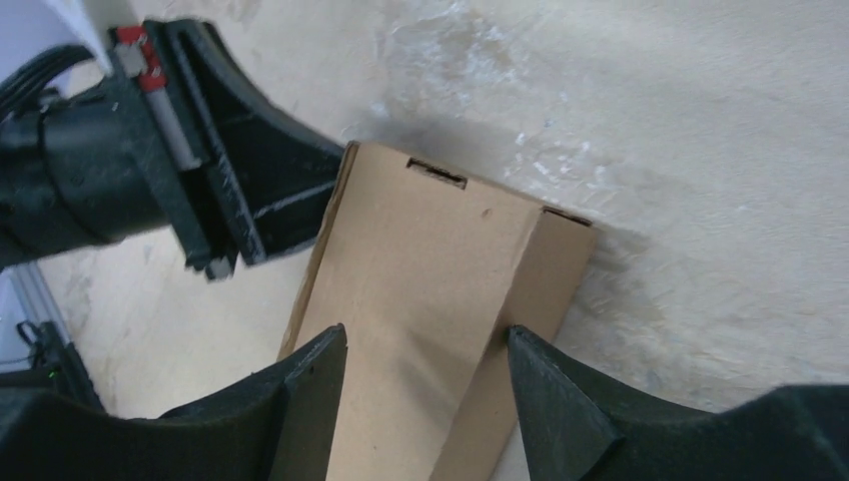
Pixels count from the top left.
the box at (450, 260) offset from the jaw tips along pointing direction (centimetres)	1.9
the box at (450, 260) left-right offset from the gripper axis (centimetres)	right by 0.8
